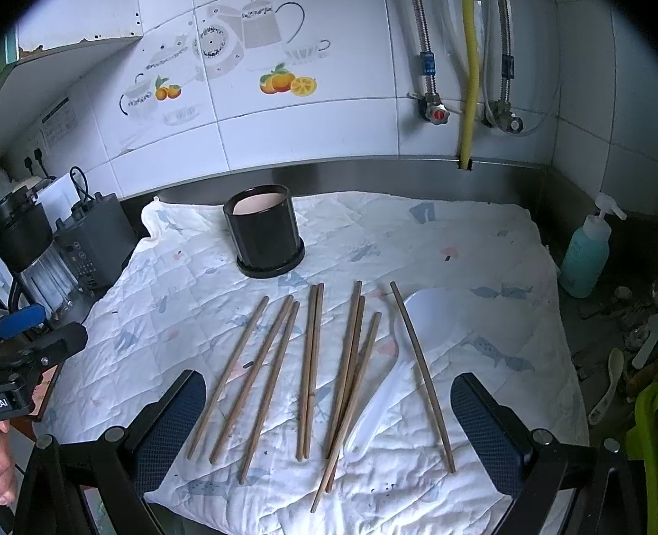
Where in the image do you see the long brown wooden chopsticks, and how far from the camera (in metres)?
[306, 376], 0.291 metres

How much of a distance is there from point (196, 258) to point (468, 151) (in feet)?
1.753

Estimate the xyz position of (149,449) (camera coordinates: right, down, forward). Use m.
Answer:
(-0.052, 0.052, 0.060)

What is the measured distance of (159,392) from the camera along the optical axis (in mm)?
290

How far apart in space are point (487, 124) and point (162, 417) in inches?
22.50

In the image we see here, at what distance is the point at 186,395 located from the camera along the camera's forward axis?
0.088 meters

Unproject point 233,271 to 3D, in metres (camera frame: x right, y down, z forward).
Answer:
(-0.157, 0.005, 0.464)

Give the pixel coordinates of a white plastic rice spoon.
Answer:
(425, 319)

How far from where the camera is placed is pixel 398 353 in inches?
11.89

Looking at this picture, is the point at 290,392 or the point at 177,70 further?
the point at 177,70

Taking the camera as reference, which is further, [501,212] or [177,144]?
[177,144]

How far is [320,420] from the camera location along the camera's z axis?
0.253 m

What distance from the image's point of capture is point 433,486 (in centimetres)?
18.0

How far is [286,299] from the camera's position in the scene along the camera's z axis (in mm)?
390

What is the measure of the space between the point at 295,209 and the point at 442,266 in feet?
0.955

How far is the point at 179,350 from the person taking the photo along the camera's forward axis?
1.116 ft

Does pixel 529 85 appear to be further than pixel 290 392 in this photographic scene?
Yes

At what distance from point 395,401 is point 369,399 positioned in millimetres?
26

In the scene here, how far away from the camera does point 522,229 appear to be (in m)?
0.428
